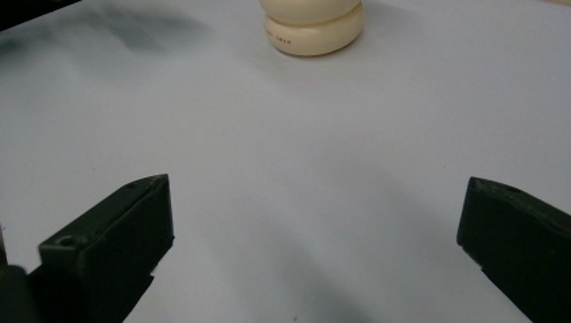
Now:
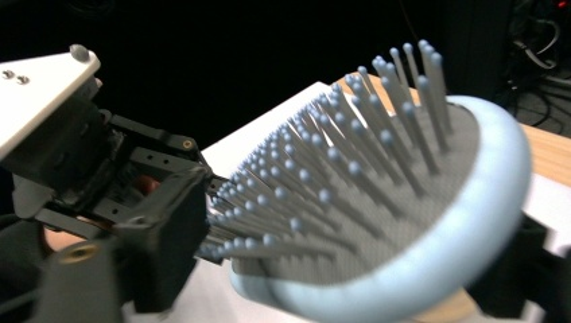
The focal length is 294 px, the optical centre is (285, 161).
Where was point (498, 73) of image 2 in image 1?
out of view
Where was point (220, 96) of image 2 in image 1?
out of view
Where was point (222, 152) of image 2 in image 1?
out of view
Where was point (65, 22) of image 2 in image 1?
out of view
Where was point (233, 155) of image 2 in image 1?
out of view
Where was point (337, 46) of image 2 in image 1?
out of view
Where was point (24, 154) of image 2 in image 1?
out of view
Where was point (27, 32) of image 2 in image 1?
out of view
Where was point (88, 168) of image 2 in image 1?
out of view
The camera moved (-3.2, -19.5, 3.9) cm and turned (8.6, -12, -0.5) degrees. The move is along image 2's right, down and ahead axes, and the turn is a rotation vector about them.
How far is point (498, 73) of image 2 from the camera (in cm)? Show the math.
In image 1: out of view, so can't triangulate
Depth by eye: about 118.1 cm
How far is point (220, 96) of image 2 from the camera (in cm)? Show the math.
In image 1: out of view, so can't triangulate
Depth by eye: about 105.4 cm
